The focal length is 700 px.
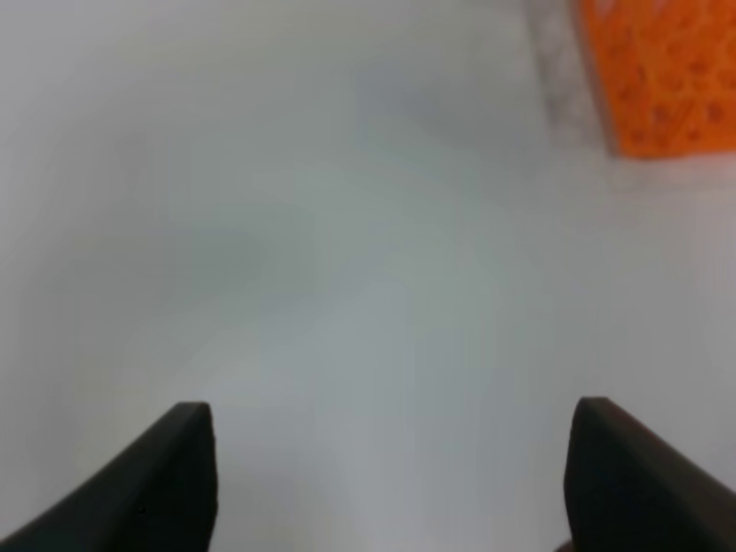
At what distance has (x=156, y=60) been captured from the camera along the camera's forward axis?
0.461 m

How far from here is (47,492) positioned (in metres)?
0.337

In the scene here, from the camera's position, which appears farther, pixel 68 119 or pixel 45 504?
pixel 68 119

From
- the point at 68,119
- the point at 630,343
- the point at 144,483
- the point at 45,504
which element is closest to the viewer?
the point at 144,483

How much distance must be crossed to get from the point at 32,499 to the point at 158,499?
0.932ft

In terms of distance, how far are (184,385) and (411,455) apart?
0.122 m

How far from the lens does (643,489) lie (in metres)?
0.094

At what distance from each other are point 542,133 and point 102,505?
0.408m

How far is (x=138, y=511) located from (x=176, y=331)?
298 millimetres

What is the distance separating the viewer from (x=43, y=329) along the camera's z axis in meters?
0.374

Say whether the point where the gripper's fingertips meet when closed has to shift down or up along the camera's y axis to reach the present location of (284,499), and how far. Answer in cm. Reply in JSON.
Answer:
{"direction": "down", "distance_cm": 7.6}

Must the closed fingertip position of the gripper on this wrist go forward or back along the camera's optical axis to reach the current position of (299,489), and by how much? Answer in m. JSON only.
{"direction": "forward", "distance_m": 0.219}

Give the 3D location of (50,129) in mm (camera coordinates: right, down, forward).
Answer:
(-199, -93, 433)

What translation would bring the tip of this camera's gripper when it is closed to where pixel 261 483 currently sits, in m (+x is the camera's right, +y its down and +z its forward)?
(-0.059, 0.069, 0.220)

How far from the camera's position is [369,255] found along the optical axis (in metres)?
0.404

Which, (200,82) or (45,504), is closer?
(45,504)

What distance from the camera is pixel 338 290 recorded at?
15.47 inches

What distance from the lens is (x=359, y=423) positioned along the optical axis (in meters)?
0.359

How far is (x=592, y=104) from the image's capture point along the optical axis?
1.517 ft

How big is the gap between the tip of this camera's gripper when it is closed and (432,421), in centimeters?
24.3

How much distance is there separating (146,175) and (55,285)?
84 millimetres

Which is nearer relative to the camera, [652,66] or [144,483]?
[144,483]

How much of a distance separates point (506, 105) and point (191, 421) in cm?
39.2

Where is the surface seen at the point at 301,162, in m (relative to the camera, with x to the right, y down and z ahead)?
(-0.045, -0.073, 0.431)

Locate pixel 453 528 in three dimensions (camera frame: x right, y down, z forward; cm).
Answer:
(3.8, 11.9, 33.8)

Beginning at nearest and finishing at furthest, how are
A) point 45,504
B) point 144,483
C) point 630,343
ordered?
1. point 144,483
2. point 45,504
3. point 630,343

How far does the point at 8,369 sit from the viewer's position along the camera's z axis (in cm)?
36.4
